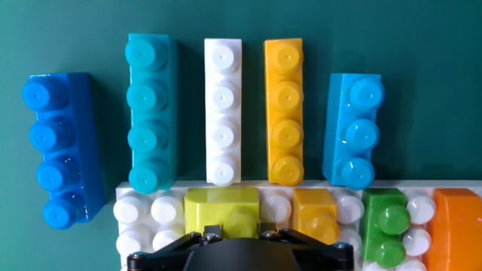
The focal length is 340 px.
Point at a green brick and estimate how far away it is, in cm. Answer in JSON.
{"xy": [388, 225], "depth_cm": 28.2}
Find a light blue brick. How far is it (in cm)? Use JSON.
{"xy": [352, 132], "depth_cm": 26.6}
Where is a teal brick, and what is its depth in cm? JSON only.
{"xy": [151, 113], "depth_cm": 26.5}
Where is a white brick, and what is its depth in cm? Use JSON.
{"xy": [223, 111], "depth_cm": 28.4}
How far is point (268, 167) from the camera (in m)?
0.31
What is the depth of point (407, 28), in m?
0.31
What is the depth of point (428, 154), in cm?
33.0
